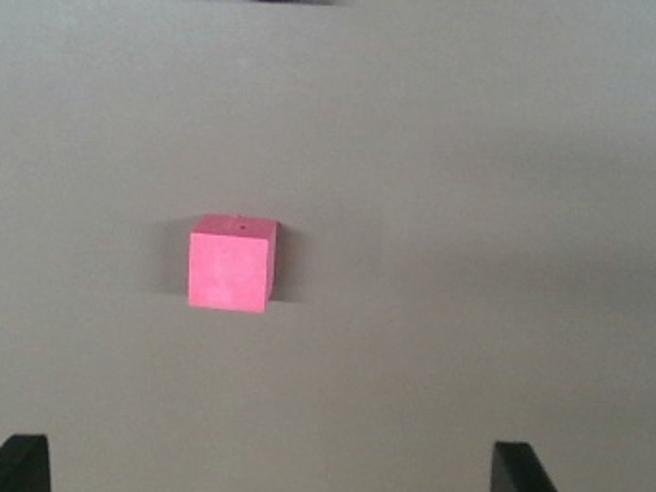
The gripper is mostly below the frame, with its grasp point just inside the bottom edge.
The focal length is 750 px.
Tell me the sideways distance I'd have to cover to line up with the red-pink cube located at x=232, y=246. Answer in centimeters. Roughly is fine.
6 left
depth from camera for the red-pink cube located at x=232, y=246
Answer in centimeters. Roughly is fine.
57
